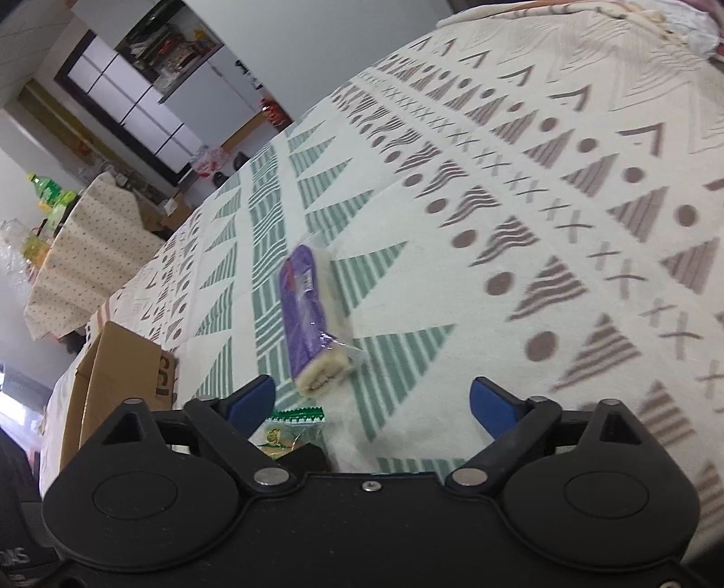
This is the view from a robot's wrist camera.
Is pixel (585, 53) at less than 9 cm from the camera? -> no
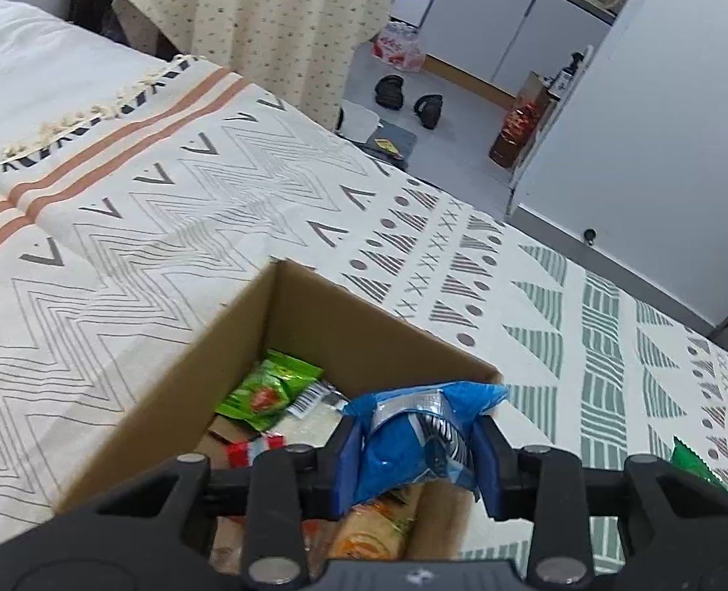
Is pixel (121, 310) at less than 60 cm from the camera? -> yes
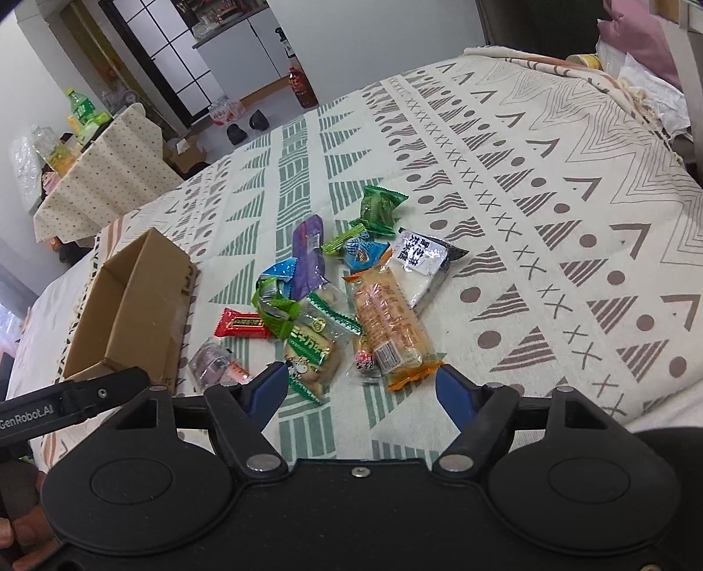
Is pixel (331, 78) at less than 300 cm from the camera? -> yes
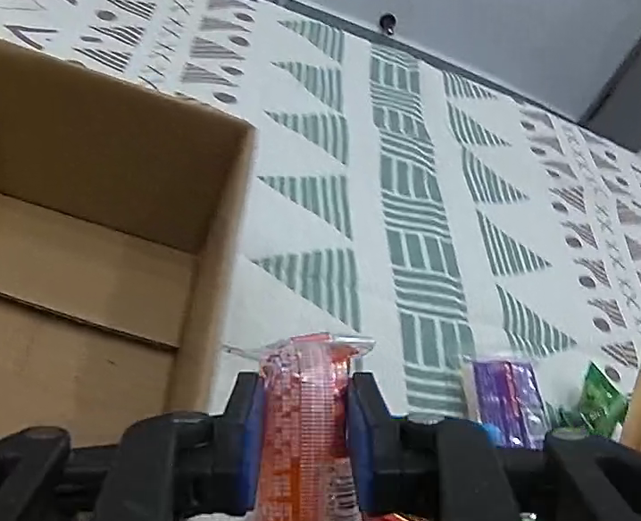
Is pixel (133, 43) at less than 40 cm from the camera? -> no
